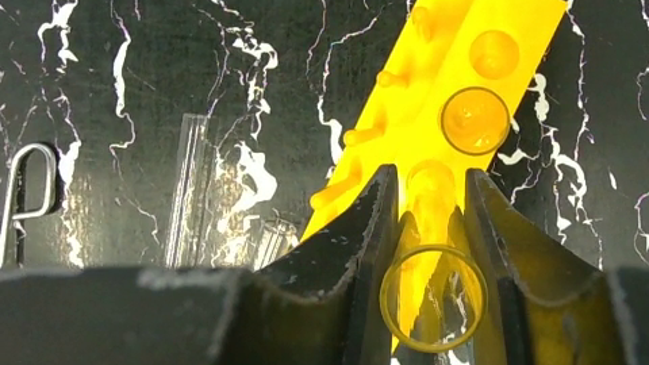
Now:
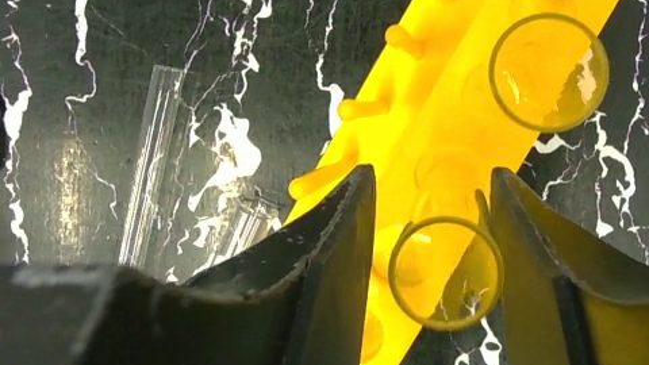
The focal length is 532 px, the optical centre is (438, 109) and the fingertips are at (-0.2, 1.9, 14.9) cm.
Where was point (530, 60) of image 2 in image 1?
[489, 92]
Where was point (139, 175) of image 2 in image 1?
[176, 206]
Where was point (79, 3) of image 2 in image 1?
[116, 66]
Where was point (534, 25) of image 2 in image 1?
[489, 65]
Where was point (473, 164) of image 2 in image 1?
[451, 176]
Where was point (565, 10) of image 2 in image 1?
[511, 52]
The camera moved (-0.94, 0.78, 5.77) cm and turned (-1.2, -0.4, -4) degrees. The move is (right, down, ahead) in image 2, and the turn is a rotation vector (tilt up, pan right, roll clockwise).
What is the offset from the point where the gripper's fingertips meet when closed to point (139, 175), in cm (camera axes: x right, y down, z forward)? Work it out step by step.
Same point in image 1: (176, 206)
Lens distortion: small
Corrected for the turn = (176, 206) rotated by (1.2, 0.4, 4) degrees = (176, 176)
Parallax in x = 176 − 139 = 37 px
Pixels from centre = 176 − 438 = -262 px
Depth = (focal length × move right − pixels from centre × move ahead) / parallax = (532 × (-0.94) − (-262) × 5.77) / 37 = (-500.08 − (-1511.74)) / 37 = 1011.66 / 37 = 27.3 cm
Right of the camera ≈ -15.5 cm
Down from the camera ≈ 3.4 cm
Offset = (right, down, depth) − fingertips = (-15.5, 3.4, 27.3) − (-0.2, 1.9, 14.9) = (-15.3, 1.5, 12.4) cm
Would the fingertips close on that exact spot? no
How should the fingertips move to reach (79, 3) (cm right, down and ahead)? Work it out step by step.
Same point in image 1: (116, 66)
Lens distortion: small
Corrected for the turn = (116, 66) rotated by (1.2, 0.4, 4) degrees = (124, 33)
Parallax in x = 124 − 79 = 45 px
Pixels from centre = 124 − 438 = -314 px
Depth = (focal length × move right − pixels from centre × move ahead) / parallax = (532 × (-0.94) − (-314) × 5.77) / 45 = (-500.08 − (-1811.78)) / 45 = 1311.7 / 45 = 29.1 cm
Right of the camera ≈ -19.9 cm
Down from the camera ≈ -5.9 cm
Offset = (right, down, depth) − fingertips = (-19.9, -5.9, 29.1) − (-0.2, 1.9, 14.9) = (-19.7, -7.8, 14.2) cm
Would the fingertips close on that exact spot? no
